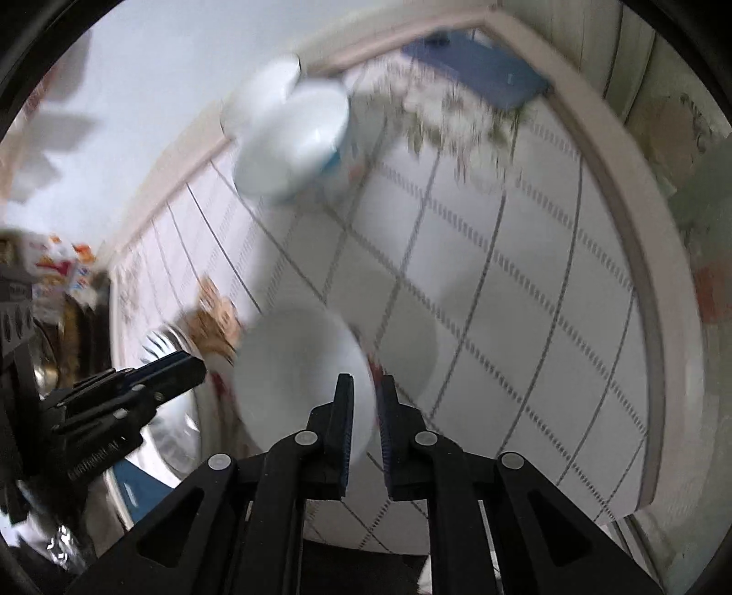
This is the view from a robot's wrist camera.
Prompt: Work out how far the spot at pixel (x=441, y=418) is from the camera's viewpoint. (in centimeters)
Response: 17.2 cm

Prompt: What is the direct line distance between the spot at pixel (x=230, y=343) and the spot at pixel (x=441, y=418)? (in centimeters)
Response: 20.9 cm

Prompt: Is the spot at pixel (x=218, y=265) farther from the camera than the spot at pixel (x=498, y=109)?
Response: Yes

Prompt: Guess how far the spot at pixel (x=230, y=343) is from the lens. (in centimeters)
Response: 26.0 cm

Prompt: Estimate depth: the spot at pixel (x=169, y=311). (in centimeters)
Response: 32.7 cm

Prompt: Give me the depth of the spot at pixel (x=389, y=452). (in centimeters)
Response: 7.4 cm

